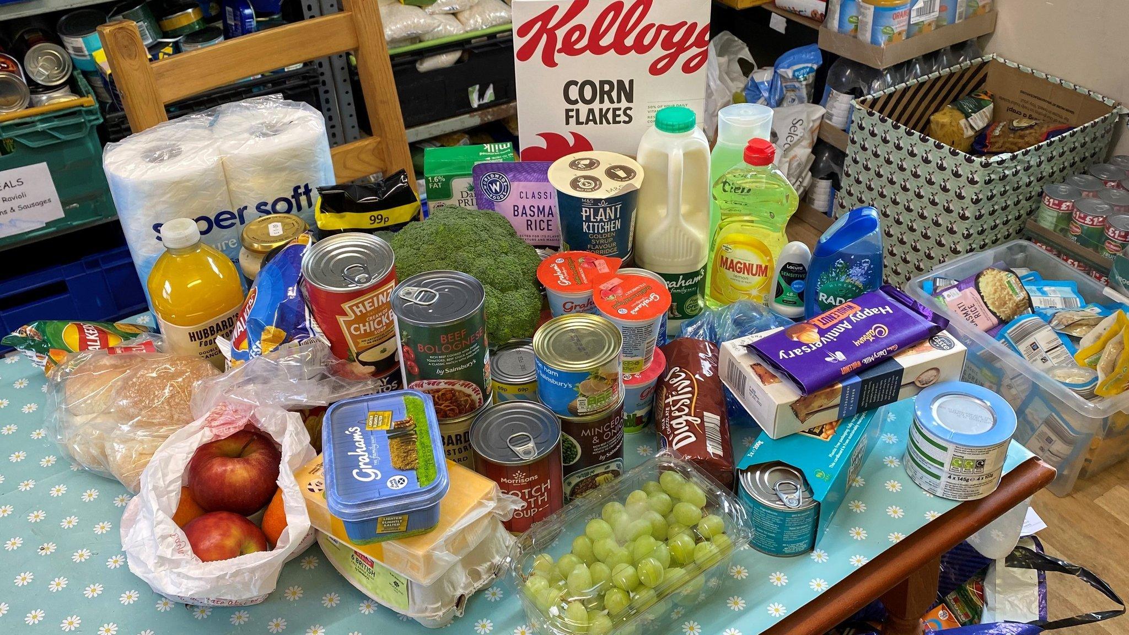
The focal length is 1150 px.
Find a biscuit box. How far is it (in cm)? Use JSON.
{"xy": [841, 394], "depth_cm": 91.6}
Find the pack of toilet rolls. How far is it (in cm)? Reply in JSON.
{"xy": [217, 172], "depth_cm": 104.8}
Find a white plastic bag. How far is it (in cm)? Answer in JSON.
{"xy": [171, 542], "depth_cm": 84.7}
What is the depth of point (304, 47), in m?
1.246
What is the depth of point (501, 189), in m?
1.088
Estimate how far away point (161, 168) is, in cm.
102.0
